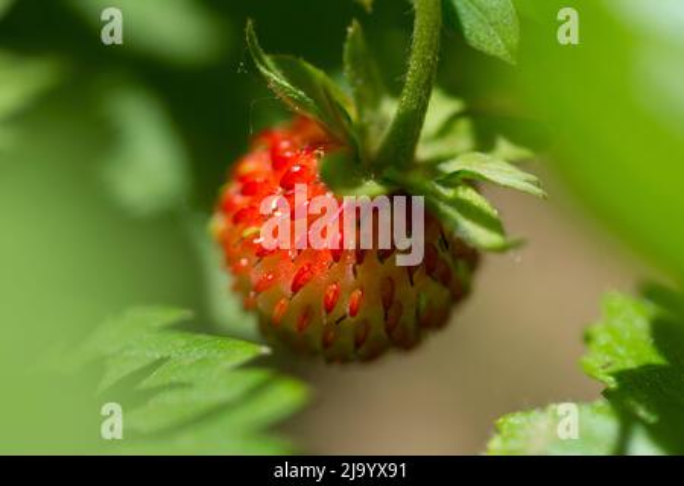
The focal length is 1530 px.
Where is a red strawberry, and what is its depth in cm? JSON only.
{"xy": [330, 277], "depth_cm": 7.3}
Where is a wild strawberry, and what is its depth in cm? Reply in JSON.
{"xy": [359, 164], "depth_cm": 7.2}
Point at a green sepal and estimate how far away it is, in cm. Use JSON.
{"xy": [367, 91], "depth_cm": 7.7}
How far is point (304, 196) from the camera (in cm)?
7.3
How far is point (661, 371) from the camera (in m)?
0.072
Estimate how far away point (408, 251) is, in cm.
7.3
